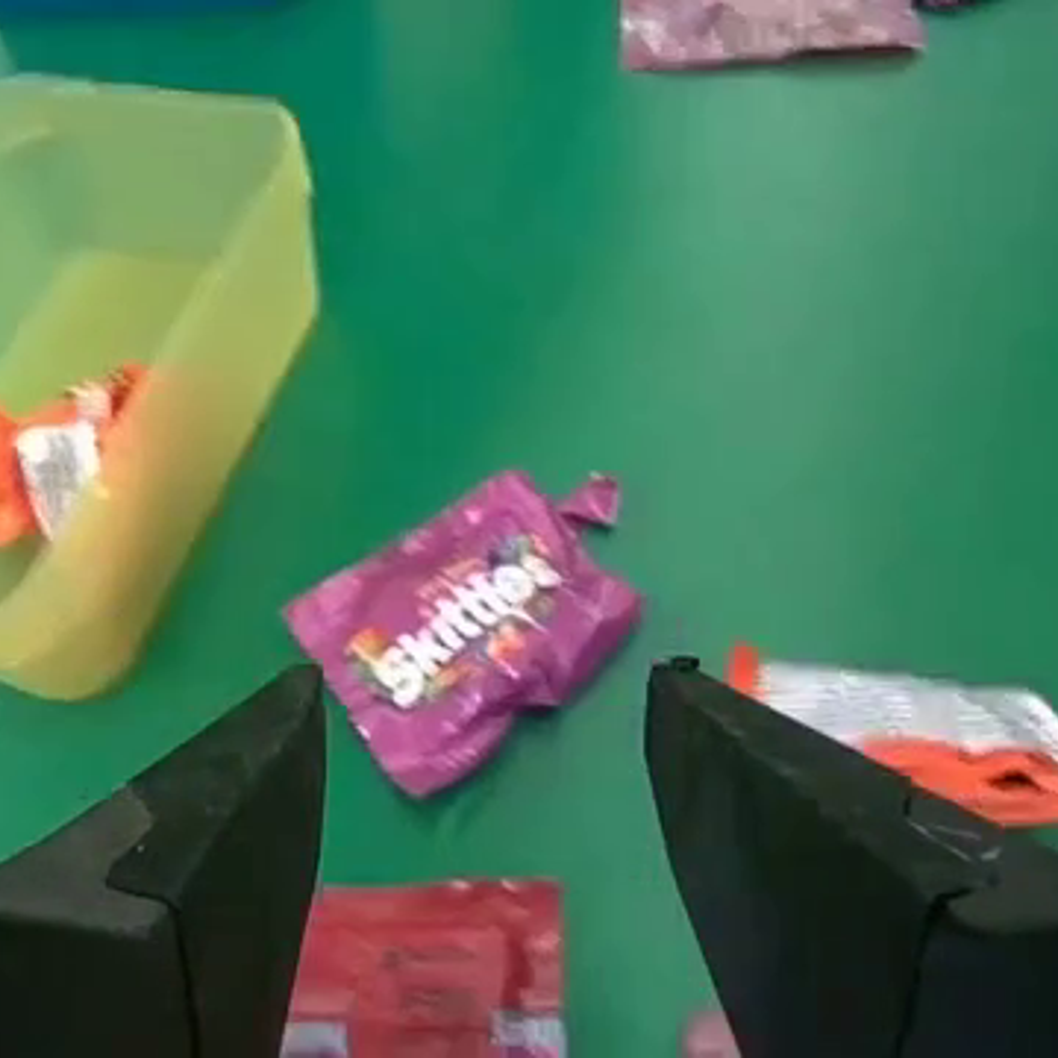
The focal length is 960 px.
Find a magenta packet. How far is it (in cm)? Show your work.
Location: (468, 624)
Edges: (348, 709), (588, 555)
Apparent size = sqrt((588 - 348)**2 + (709 - 555)**2) = 285 px
Actual size ~ 7.8 cm
Depth = focal length * actual size / apparent size = 960 * 7.8 / 285 = 26.3 cm
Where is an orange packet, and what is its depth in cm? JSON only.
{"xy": [45, 454], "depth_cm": 27.3}
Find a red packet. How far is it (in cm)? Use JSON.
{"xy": [439, 956], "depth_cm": 21.7}
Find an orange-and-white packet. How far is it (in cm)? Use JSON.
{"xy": [924, 730], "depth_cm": 21.3}
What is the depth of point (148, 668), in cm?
27.2
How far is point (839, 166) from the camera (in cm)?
32.8
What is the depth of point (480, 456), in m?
0.290
